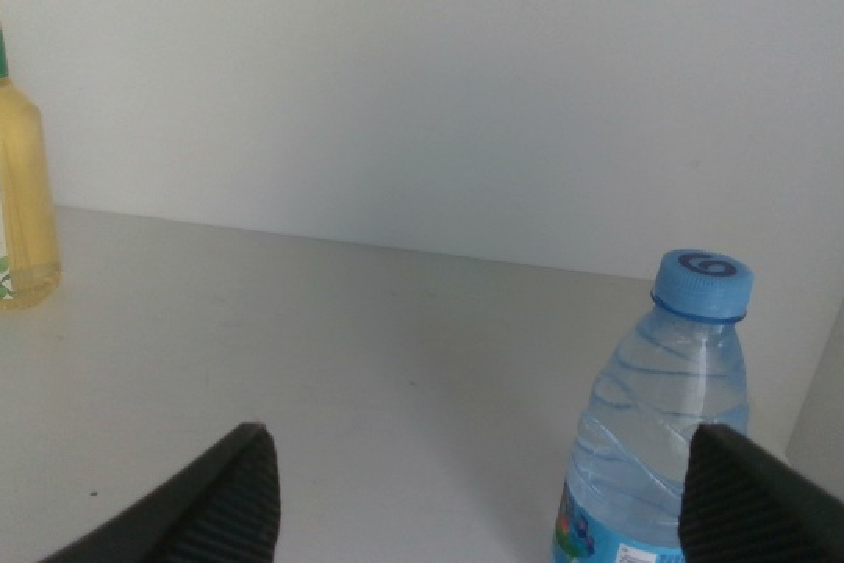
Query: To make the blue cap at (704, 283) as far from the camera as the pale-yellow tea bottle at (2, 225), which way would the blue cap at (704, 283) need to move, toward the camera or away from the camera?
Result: away from the camera
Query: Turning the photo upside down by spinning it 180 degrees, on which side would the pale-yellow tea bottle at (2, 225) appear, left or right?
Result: right
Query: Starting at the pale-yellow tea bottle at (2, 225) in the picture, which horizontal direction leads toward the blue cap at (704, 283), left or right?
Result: right
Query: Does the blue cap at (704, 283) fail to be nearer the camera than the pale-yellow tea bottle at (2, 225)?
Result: no
